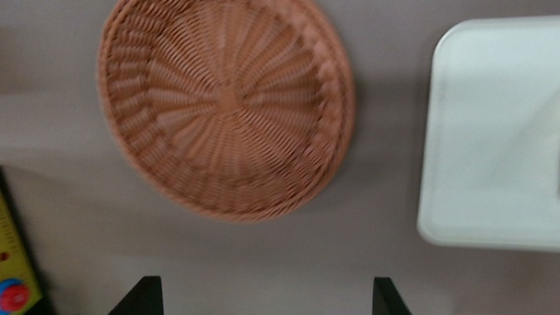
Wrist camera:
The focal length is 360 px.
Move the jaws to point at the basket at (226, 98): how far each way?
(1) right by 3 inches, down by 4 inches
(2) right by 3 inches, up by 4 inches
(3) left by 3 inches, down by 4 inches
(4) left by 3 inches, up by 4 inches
4
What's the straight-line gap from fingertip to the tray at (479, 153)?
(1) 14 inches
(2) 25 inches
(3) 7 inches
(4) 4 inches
1
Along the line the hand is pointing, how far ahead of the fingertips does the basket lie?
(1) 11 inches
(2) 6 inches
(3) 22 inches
1
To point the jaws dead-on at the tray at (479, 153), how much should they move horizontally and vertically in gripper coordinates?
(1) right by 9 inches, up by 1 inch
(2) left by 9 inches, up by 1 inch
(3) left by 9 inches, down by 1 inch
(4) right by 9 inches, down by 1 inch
1
